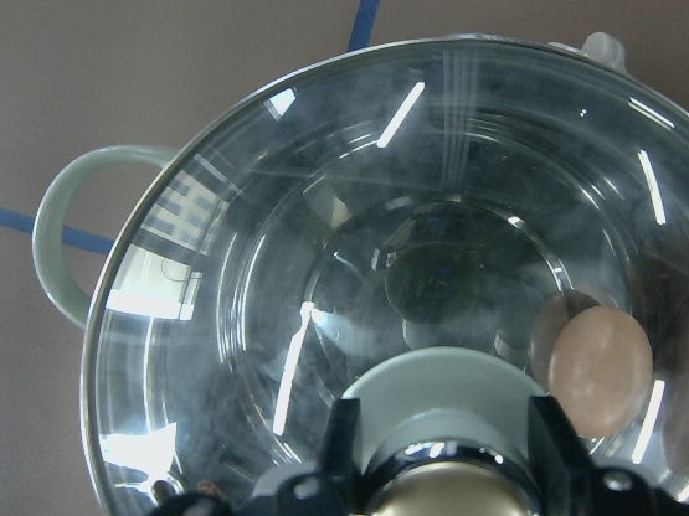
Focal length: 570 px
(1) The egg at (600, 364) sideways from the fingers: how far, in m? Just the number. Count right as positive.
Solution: 0.072
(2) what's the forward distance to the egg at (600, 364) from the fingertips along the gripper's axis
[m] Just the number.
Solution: 0.080
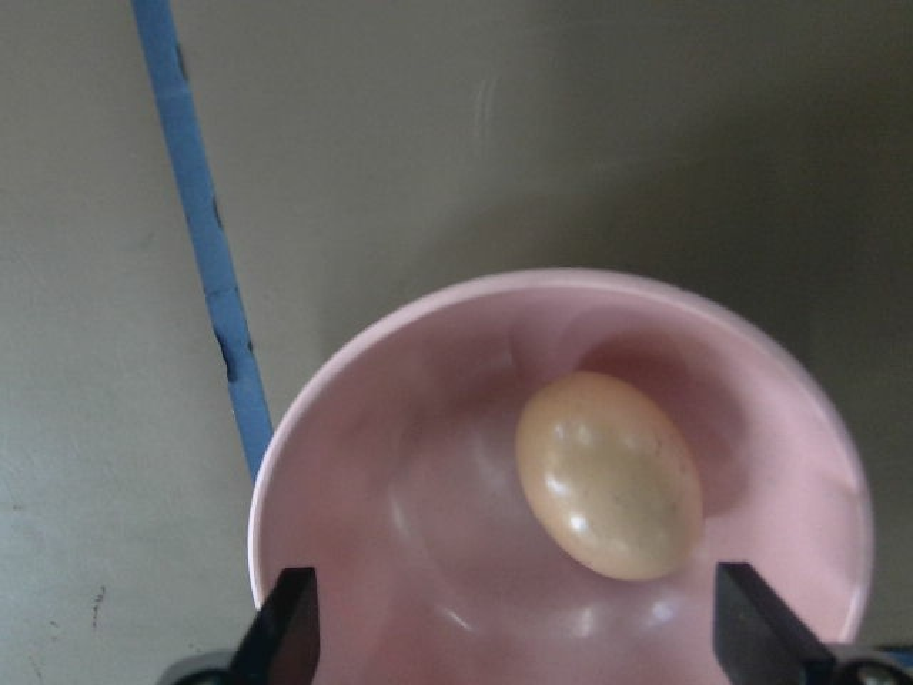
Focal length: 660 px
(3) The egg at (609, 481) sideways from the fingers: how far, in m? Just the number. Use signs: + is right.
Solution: 0.023
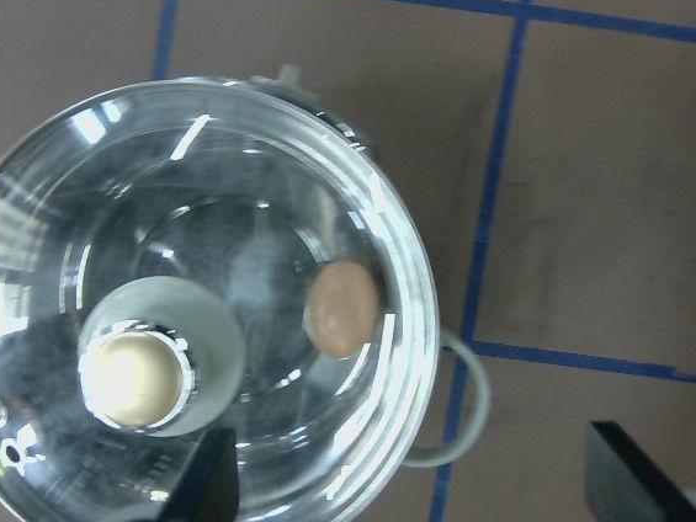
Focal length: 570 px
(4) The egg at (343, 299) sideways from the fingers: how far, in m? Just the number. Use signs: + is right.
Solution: -0.023
